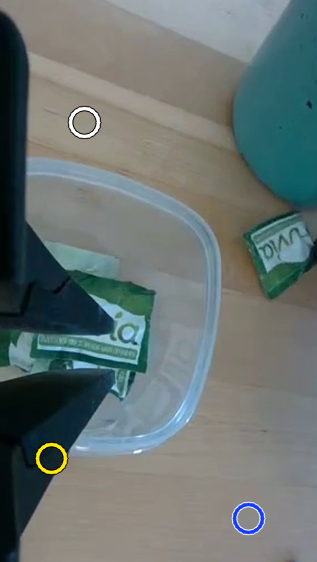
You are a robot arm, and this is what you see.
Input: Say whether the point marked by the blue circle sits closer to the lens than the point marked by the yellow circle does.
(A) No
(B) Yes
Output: (A) No
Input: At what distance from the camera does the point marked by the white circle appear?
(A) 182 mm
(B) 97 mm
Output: (A) 182 mm
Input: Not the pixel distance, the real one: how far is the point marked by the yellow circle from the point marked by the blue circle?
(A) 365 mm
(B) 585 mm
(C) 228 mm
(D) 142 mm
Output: (D) 142 mm
